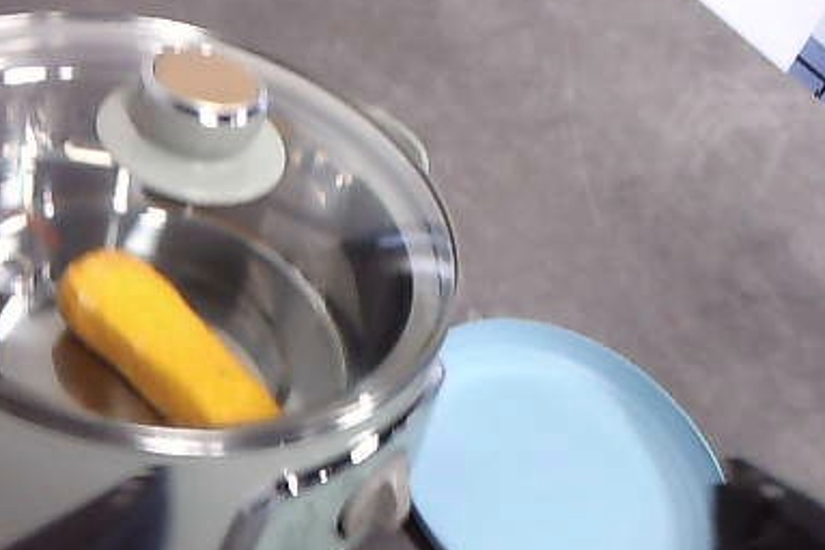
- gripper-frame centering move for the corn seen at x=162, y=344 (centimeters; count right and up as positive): -12, -9
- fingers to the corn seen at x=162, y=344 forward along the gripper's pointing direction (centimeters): 26
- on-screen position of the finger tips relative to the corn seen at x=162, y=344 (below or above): below
